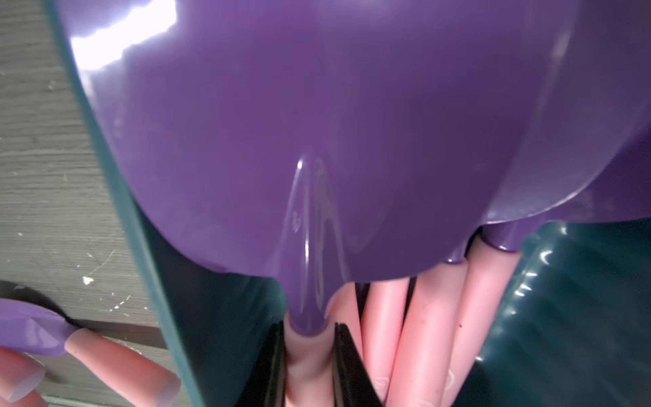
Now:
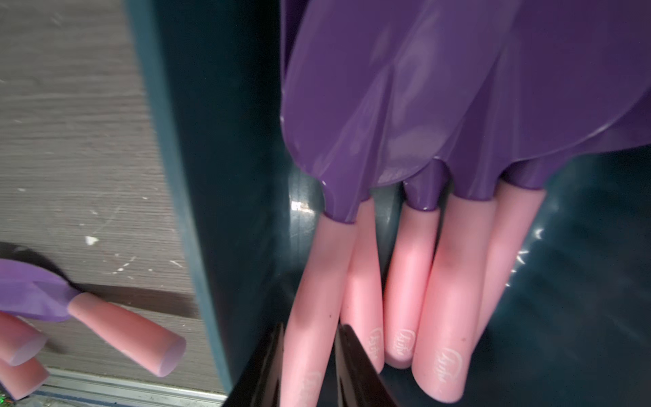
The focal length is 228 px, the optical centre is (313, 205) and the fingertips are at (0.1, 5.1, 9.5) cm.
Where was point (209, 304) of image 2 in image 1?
[188, 368]
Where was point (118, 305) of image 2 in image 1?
[114, 341]
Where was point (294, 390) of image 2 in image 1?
out of view
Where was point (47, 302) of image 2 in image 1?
[46, 337]
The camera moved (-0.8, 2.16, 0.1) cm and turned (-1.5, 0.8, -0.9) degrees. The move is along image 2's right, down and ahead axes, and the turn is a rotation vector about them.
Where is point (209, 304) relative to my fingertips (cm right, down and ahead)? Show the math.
Match in image 1: (188, 368)
Lens distortion: small
Without the rotation = (188, 368) rotated by (1.5, -0.8, 0.9) degrees = (184, 358)
Disparity in y = 358 − 304 = 54 px
Pixels from centre = 358 − 205 = 153 px
Depth = (focal length × move down − pixels from centre × move ahead) ÷ disparity = (228 × 2.16 − 153 × 0.1) ÷ 54 = (492.48 − 15.3) ÷ 54 = 477.18 ÷ 54 = 8.8 cm
Right of the camera ≈ -4.0 cm
Down from the camera ≈ 3.6 cm
From the fingertips = (right, down, depth) − fingertips = (-4.0, 3.6, 8.8) − (0.1, 5.1, 9.5) = (-4.1, -1.5, -0.7) cm
Between the fingers? maybe
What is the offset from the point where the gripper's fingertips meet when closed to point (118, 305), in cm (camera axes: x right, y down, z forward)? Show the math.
Match in image 1: (114, 341)
Lens distortion: small, but non-square pixels can throw off triangulation
Estimated depth ≈ 20.6 cm
Right of the camera ≈ -17.6 cm
Down from the camera ≈ 8.5 cm
From the fingertips = (right, down, depth) − fingertips = (-17.6, 8.5, 20.6) − (0.1, 5.1, 9.5) = (-17.7, 3.4, 11.1) cm
Between the fingers? no
